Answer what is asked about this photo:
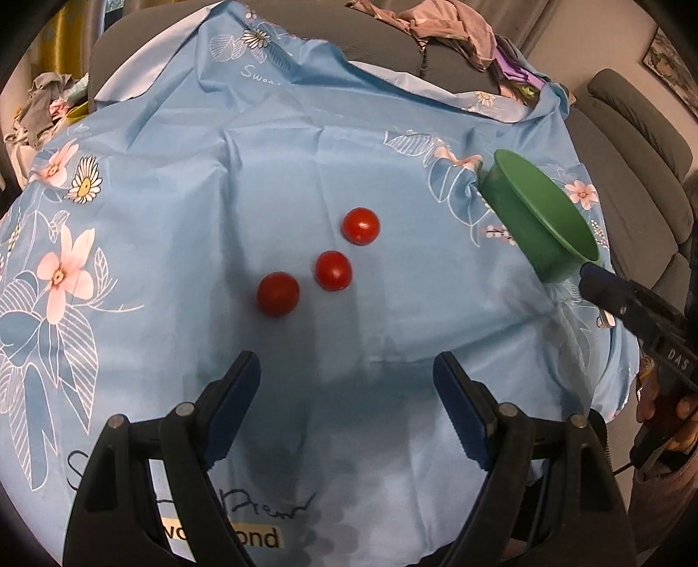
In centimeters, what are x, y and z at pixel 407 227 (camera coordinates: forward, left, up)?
(25.8, -5.8, 5.7)

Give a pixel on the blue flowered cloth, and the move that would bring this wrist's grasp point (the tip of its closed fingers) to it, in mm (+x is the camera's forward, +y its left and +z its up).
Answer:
[175, 218], offset (48, 141, 88)

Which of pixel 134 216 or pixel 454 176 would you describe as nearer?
pixel 134 216

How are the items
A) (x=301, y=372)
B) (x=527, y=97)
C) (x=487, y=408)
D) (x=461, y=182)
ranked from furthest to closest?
(x=527, y=97) → (x=461, y=182) → (x=301, y=372) → (x=487, y=408)

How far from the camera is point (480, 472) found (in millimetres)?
139

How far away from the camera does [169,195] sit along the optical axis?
7.16 inches

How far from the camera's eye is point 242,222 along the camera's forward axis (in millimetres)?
204

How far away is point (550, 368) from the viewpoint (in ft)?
0.657

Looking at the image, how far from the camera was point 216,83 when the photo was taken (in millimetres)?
297

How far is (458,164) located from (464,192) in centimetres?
4.5

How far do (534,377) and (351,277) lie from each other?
193 mm

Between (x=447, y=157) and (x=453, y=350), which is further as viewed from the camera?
(x=447, y=157)

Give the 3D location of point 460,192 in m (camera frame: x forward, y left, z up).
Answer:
(0.298, -0.138, 0.115)

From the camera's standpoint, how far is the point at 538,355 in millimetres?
199

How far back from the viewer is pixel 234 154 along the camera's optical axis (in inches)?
9.02

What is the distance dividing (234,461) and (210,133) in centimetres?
27.5

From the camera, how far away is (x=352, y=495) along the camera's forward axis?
0.108 m

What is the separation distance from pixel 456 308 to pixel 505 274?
76 millimetres
